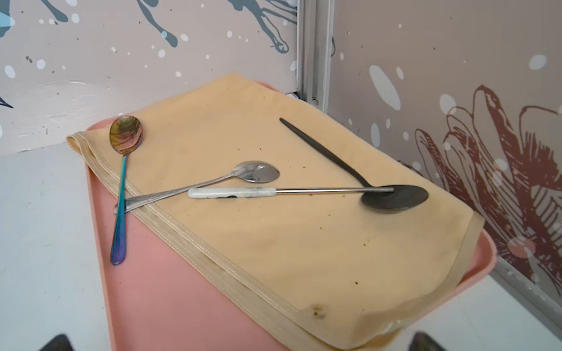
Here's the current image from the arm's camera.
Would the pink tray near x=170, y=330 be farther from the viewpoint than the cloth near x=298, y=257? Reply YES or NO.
NO
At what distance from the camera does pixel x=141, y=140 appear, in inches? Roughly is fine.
15 inches, roughly.
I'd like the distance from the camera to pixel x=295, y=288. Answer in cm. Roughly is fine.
Estimated at 24 centimetres.
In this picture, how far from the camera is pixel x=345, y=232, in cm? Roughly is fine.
Estimated at 28 centimetres.
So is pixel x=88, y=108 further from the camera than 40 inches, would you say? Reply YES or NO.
NO
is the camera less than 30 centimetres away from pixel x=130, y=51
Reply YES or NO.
NO
